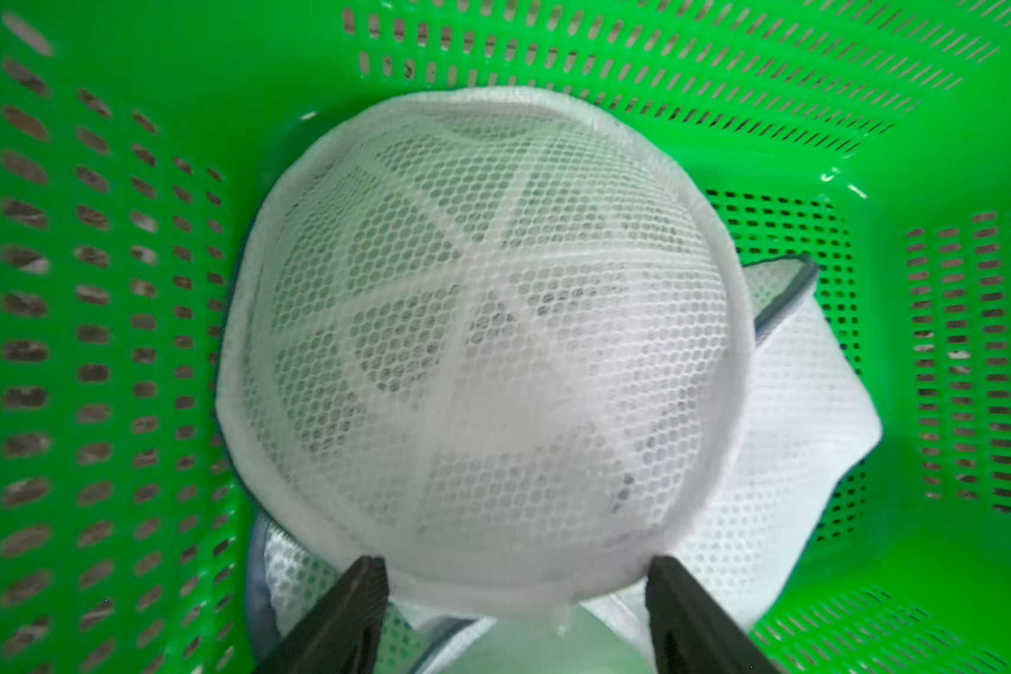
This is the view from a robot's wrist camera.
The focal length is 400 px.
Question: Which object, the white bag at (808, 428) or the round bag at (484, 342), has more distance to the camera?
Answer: When the white bag at (808, 428) and the round bag at (484, 342) are compared by camera distance, the farther is the white bag.

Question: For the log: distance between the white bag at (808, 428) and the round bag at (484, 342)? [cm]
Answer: The 3D distance between the white bag at (808, 428) and the round bag at (484, 342) comes to 10.9 cm.

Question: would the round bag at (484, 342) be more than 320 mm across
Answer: Nope.

